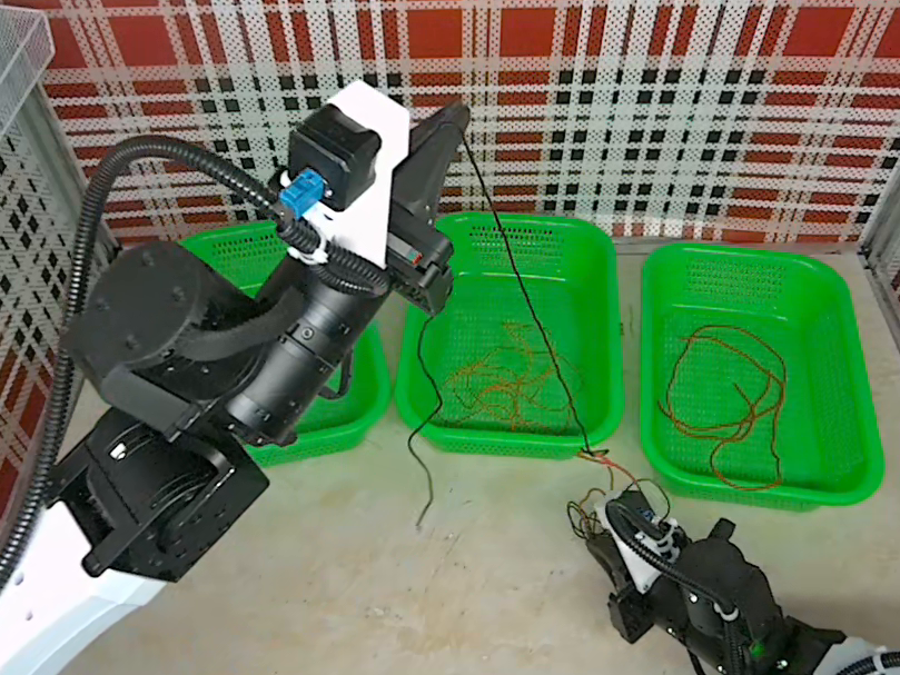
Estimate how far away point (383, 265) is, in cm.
40.1
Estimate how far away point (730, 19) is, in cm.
99.9
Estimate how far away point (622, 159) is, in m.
1.18
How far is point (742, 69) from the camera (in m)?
1.05
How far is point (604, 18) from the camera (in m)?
0.99
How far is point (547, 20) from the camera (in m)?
1.00
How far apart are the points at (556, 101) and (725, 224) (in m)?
0.36
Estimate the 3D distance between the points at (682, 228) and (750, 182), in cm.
12.0
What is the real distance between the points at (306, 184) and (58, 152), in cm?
91.7
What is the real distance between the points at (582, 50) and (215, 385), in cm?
81.3
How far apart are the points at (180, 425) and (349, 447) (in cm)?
65.3
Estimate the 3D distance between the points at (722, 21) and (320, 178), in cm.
82.7
